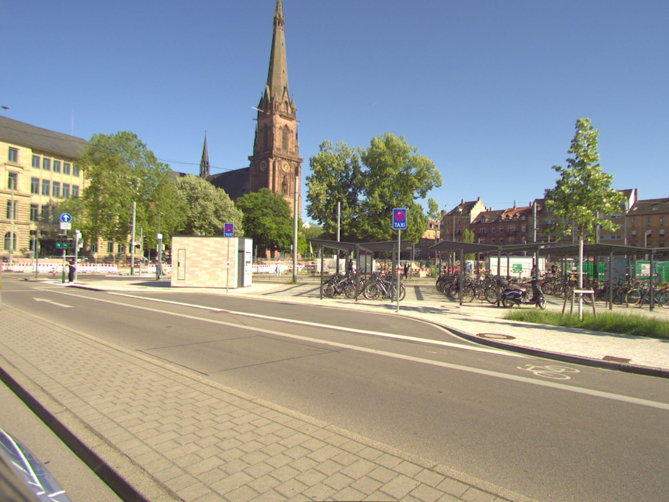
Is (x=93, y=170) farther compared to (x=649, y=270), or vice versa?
(x=93, y=170)

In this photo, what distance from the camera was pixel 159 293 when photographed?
2031 centimetres

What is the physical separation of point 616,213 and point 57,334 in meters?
13.3

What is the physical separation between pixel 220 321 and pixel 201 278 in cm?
1339

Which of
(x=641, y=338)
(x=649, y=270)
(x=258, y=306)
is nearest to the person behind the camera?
(x=641, y=338)

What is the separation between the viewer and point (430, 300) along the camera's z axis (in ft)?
60.1

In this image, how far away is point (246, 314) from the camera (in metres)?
12.5

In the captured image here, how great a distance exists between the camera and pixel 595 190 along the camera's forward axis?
1153cm

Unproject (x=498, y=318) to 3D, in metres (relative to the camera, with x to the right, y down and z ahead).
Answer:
(5.12, 2.03, 12.77)

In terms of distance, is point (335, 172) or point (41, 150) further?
point (41, 150)

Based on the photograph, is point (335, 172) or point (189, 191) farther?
point (189, 191)

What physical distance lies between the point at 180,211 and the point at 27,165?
85.2 feet

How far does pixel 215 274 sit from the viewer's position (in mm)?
23319

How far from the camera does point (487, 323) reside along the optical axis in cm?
1079

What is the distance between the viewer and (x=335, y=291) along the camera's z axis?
18.4 m

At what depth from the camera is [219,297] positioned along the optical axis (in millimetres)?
17930

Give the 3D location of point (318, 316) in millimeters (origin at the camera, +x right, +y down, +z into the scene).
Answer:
(-433, 1836, 12077)

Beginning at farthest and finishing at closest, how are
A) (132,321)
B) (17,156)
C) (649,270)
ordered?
1. (17,156)
2. (649,270)
3. (132,321)

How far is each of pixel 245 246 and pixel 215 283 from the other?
9.26 ft

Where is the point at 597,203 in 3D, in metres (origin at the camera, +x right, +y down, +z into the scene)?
(7.42, -1.29, 11.41)

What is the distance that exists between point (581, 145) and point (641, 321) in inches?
200

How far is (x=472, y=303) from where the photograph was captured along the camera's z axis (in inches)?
690

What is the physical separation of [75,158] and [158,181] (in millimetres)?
13719
